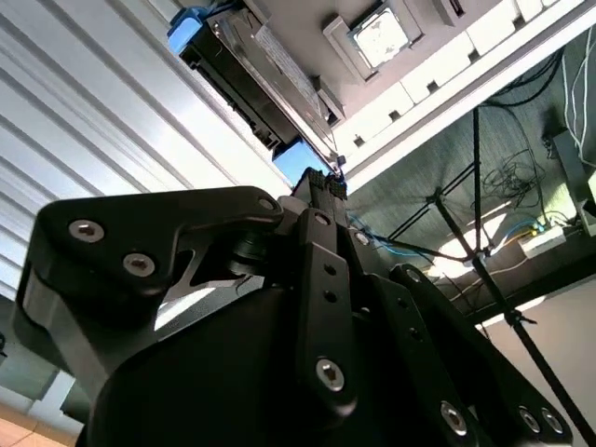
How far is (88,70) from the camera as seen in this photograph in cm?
31.1

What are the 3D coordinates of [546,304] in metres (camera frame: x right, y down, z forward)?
(1.043, 0.344, 1.524)

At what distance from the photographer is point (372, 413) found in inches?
2.69

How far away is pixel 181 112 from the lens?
0.333 metres

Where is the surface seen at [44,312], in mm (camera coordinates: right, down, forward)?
(-52, 19, 75)

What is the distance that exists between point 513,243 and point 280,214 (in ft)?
5.138

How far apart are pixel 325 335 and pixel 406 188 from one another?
4.275ft

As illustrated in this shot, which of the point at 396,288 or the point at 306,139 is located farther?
the point at 306,139

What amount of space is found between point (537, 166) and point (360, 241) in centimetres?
141.9

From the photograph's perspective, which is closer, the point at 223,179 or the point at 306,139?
the point at 306,139

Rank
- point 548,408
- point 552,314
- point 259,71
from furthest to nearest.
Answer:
point 552,314, point 259,71, point 548,408

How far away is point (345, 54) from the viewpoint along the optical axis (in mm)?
291

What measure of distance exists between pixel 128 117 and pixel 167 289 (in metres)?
0.311

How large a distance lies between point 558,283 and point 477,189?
81.1 cm

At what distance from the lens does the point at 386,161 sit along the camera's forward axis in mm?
360

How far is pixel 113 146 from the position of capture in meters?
0.349

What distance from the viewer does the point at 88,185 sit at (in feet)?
1.221

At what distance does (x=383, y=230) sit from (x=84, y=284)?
1.386 meters

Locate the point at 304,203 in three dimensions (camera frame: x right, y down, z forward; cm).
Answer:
(0.3, -0.7, 14.2)

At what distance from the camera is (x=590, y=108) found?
1.165 metres

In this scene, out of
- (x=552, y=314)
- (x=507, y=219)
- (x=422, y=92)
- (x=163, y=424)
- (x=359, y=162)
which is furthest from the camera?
(x=552, y=314)

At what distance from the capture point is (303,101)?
21.3 centimetres

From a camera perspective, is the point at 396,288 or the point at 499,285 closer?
the point at 396,288
